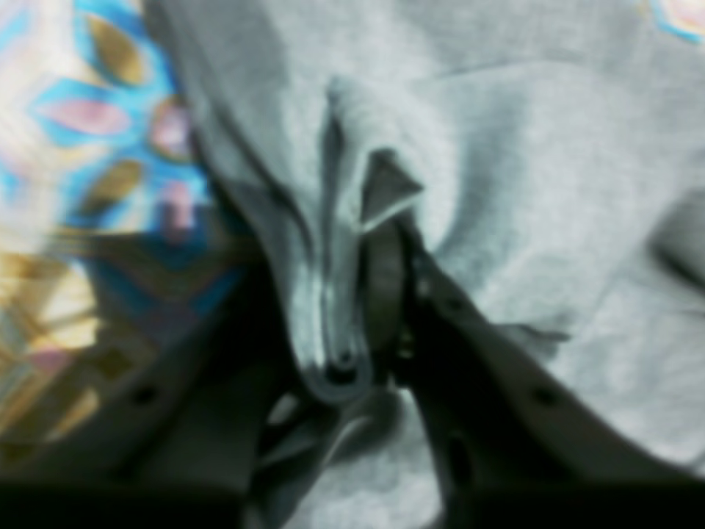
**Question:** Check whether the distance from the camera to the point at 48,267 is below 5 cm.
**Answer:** no

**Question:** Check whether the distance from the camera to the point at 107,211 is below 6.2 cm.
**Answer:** no

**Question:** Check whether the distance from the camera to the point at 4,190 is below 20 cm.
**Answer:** yes

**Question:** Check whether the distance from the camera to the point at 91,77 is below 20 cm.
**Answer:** yes

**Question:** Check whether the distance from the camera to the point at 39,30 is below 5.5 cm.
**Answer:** no

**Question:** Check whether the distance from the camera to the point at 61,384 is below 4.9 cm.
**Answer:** no

